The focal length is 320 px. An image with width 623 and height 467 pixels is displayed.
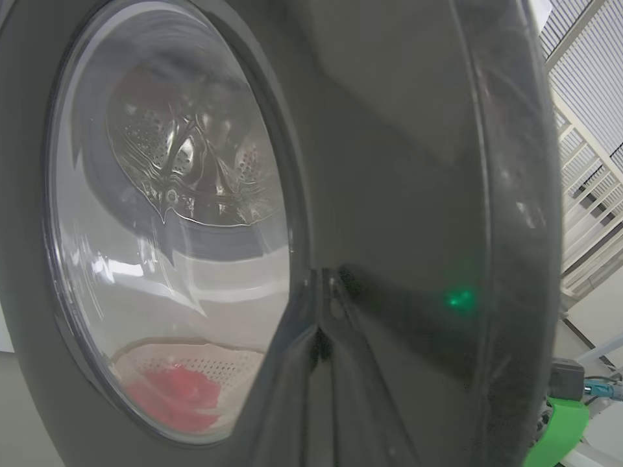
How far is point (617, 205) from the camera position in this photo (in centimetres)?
192.9

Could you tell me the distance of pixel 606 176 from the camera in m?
1.783

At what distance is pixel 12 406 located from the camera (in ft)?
1.663

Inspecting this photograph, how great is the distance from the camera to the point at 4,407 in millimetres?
501
